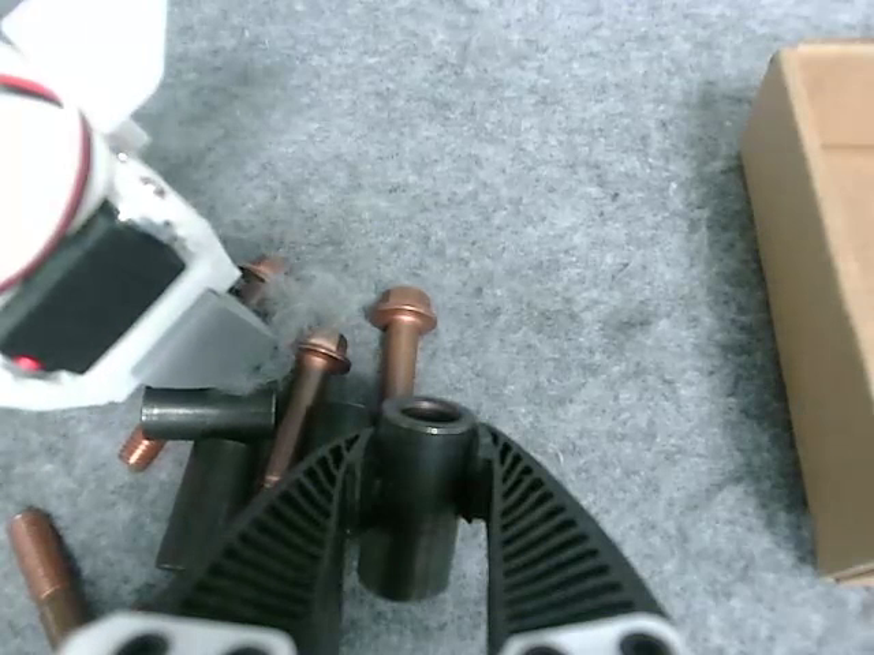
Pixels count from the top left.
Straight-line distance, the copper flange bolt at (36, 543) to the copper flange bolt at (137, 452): 1.2 inches.
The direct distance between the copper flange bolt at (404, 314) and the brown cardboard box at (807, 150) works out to 4.6 inches.
